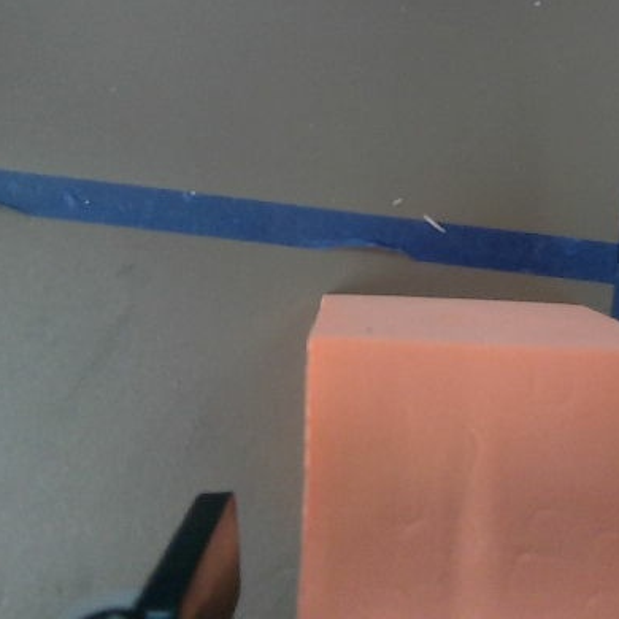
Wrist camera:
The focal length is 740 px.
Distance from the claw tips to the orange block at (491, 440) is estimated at 5.0 cm.
